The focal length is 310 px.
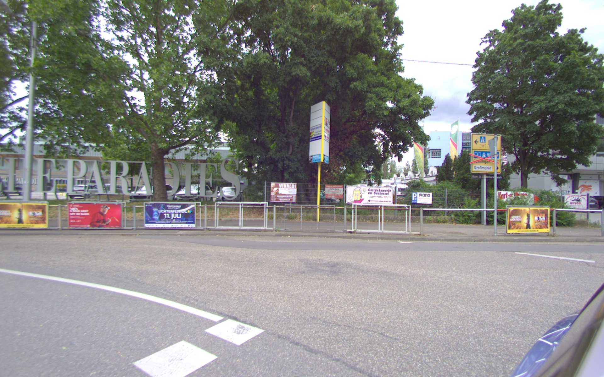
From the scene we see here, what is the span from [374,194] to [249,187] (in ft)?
22.8

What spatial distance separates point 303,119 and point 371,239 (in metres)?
7.10

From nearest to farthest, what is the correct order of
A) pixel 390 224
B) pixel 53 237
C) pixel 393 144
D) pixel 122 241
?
pixel 122 241 < pixel 53 237 < pixel 390 224 < pixel 393 144

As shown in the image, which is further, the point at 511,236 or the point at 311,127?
the point at 311,127

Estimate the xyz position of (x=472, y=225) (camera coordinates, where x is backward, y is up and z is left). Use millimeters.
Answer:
(-13510, -1700, -7531)

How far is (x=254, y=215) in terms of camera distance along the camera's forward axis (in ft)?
47.5

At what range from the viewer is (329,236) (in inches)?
416

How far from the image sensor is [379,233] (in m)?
10.6

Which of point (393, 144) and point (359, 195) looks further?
point (393, 144)

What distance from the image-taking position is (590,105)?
14183 mm

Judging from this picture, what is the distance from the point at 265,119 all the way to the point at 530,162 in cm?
1581

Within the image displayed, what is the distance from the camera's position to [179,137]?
58.8ft

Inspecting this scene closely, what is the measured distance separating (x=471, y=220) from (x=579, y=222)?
18.6 ft

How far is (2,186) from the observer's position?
19.7m

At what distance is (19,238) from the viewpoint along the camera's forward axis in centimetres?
974

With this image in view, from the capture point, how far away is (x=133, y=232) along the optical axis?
11.0 m

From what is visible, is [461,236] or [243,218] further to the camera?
[243,218]

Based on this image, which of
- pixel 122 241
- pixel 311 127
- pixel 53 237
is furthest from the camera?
pixel 311 127

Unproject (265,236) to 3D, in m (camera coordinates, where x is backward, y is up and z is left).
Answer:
(-10.45, -1.67, 1.09)

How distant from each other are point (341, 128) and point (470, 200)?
6929 mm

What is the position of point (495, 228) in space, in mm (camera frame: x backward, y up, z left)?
(-12713, -1724, -8061)

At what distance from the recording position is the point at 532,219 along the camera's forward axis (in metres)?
10.9

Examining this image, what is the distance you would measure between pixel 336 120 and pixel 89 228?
445 inches
